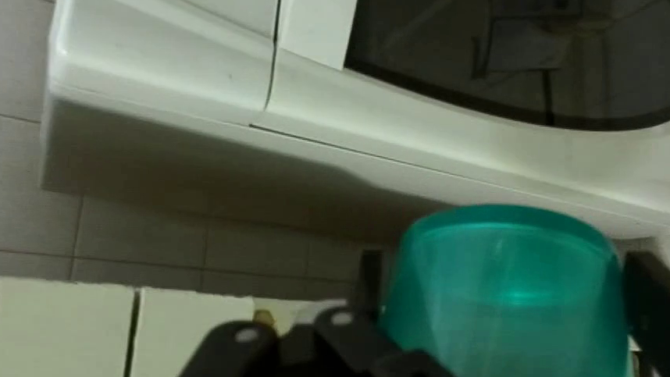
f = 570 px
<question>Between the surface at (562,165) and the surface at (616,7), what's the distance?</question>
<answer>6.5 in</answer>
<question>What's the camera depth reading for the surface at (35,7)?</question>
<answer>19.9 in</answer>
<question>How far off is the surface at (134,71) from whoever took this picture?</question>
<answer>9.2 in</answer>
